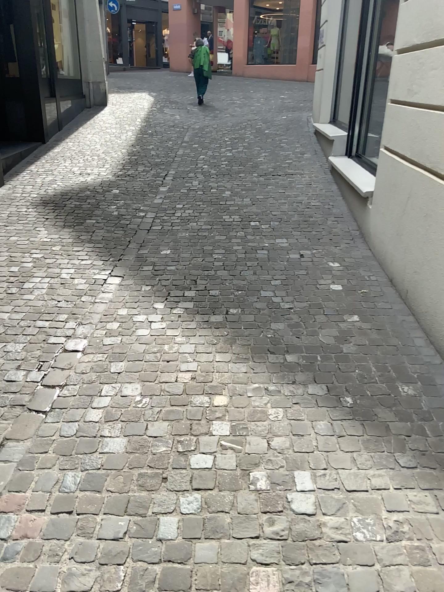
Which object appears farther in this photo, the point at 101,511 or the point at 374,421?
the point at 374,421

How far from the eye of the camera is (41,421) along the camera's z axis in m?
2.30

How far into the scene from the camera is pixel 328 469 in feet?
6.61

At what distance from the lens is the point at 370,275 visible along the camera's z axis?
3.93 m

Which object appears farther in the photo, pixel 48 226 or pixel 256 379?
pixel 48 226

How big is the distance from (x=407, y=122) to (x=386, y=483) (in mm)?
2528

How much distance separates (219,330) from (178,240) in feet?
5.74

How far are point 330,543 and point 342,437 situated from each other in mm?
570

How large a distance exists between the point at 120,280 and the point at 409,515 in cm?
269

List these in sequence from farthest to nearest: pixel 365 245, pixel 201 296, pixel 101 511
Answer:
pixel 365 245, pixel 201 296, pixel 101 511

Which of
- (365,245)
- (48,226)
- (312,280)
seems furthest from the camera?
(48,226)

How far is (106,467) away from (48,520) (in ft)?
0.98

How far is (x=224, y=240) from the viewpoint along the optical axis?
4.65 m

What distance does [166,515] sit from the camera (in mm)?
1809

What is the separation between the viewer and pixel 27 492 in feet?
6.28

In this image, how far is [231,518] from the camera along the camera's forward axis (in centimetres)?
180

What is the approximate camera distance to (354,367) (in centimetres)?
272

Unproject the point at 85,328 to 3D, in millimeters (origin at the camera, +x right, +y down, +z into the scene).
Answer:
(-865, 248, 3137)

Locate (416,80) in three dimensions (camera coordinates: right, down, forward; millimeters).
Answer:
(1306, -1396, 3291)

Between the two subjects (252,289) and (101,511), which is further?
(252,289)

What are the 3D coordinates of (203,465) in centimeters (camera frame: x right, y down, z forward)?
(-7, 73, 204)

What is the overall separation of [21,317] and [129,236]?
1.73 metres

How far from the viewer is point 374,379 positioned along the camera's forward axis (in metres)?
2.61
